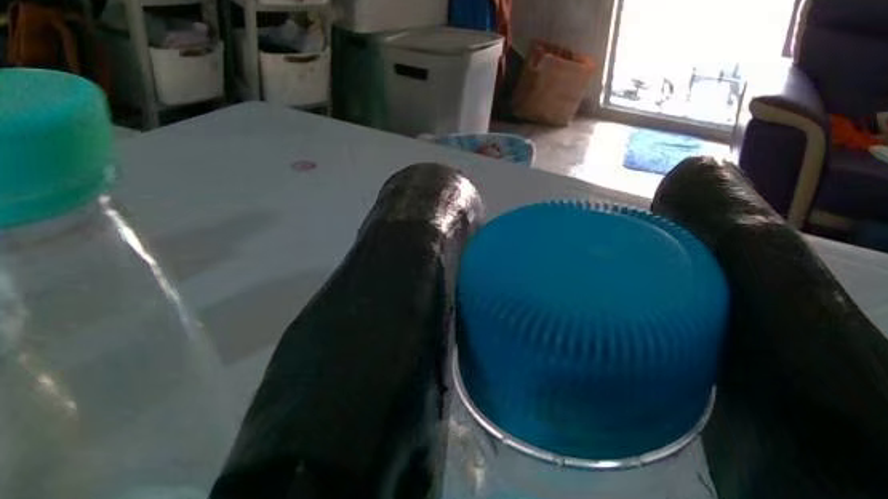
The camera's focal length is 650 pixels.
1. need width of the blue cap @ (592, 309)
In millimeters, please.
27 millimeters wide.
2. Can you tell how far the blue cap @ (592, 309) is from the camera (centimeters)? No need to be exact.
I'd estimate 6 centimeters.
